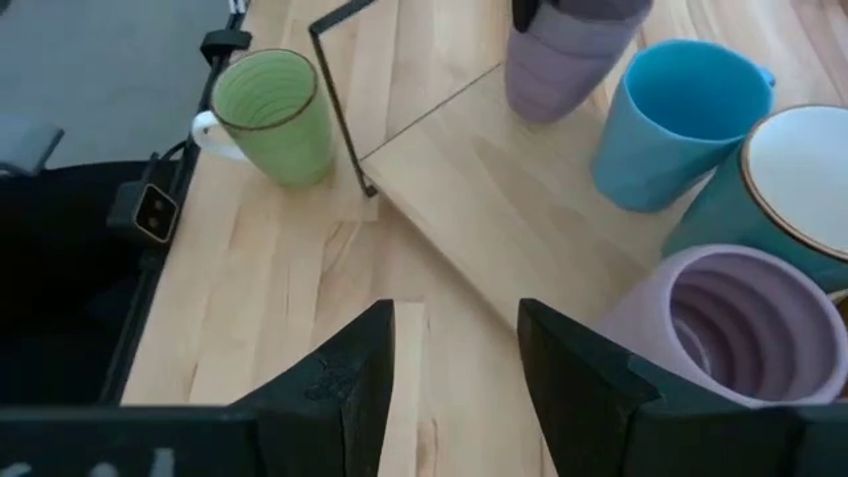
Which thirds line could the blue mug located at x=693, y=98 reach without crossing the centre of the frame: left or right?
A) left
B) right
B
From the camera's view, does putting your hand on the right side of the ribbed purple mug located at x=563, y=53 and pushing move the ribbed purple mug located at x=563, y=53 toward the blue mug located at x=693, y=98?
A) yes
B) no
B
A tight bounding box around the ribbed purple mug located at x=563, y=53 must grow to also include the green mug located at x=286, y=100. Which side edge has to be pushed outward, the left or right one?
A) left
B) right
A
